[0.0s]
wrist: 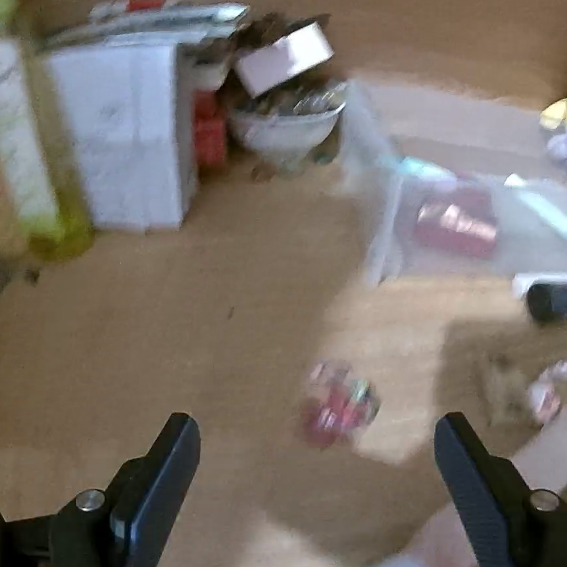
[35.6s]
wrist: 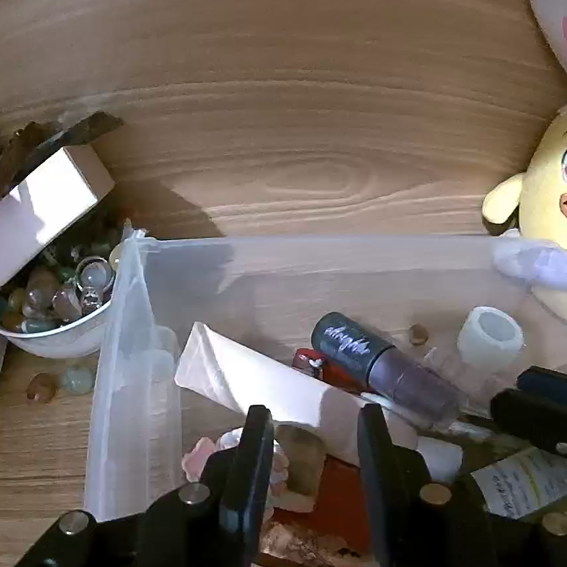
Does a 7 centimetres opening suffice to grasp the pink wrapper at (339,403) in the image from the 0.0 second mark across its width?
yes
